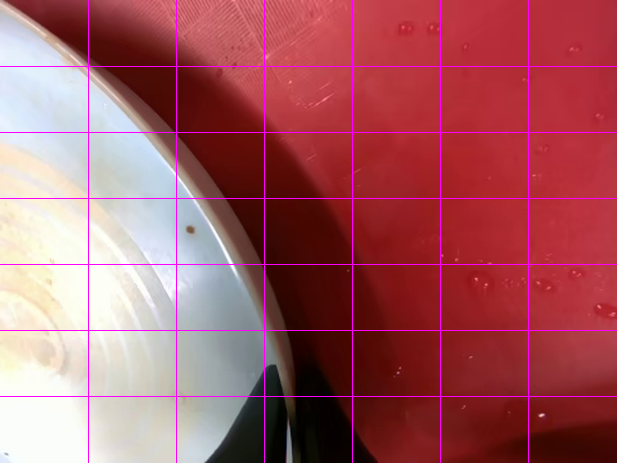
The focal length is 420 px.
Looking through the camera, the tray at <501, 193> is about 6.8 centimeters away.
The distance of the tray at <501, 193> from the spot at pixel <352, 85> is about 3.0 centimeters.
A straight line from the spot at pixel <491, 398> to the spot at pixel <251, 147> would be 6.7 centimeters long.
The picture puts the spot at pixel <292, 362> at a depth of 9.0 centimeters.
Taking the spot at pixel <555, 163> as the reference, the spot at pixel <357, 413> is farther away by 2.9 centimeters.
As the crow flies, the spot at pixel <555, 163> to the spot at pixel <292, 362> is 6.2 centimeters.
